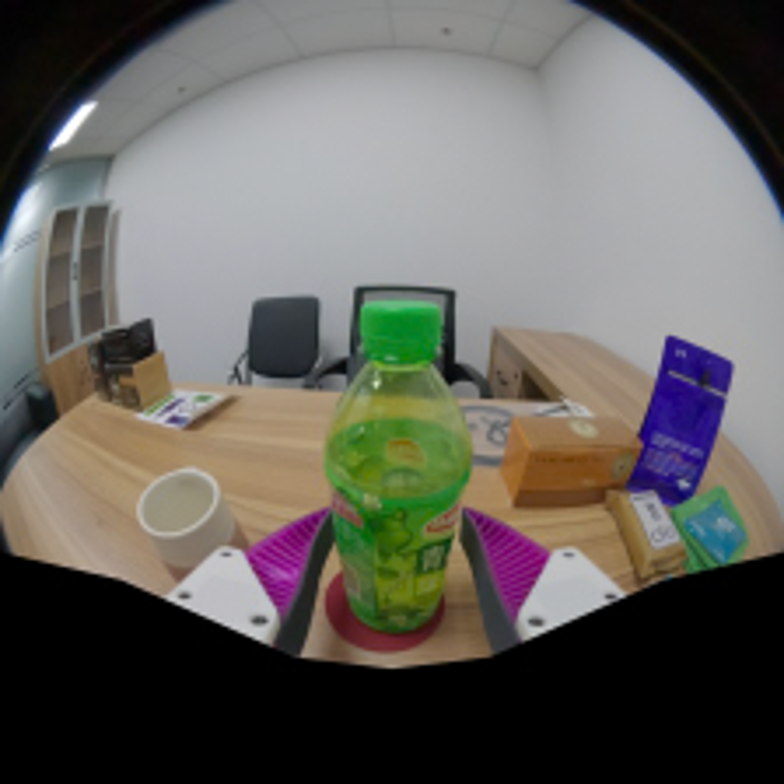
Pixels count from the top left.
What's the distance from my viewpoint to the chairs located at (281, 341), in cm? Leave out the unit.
133.2
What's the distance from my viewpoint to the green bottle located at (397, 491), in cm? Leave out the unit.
10.1
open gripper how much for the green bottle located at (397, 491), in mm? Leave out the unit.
52
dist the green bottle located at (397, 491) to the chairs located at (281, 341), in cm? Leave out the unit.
136.0
